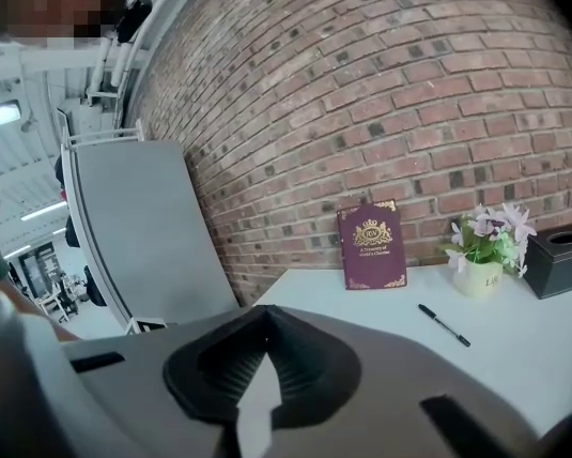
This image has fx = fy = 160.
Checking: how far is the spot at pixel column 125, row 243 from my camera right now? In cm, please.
Looks like 44.1 cm.
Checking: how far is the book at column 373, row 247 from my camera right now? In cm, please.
Looks like 39.6 cm.
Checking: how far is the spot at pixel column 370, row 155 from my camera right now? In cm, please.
Looks like 40.1 cm.
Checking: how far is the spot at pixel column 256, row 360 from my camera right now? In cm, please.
Looks like 9.2 cm.
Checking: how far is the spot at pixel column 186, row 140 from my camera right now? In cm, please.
Looks like 73.0 cm.
